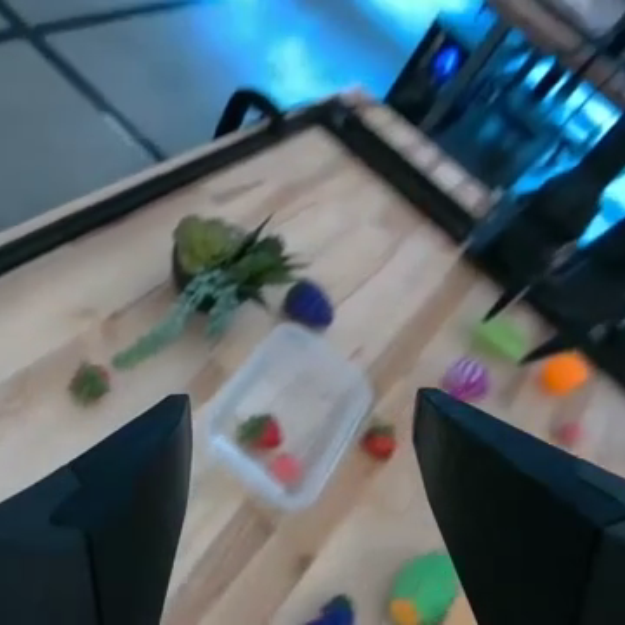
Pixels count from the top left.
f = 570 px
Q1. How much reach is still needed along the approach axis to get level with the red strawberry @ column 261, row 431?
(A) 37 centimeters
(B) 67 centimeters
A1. A

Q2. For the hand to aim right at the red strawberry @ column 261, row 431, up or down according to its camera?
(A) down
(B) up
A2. A

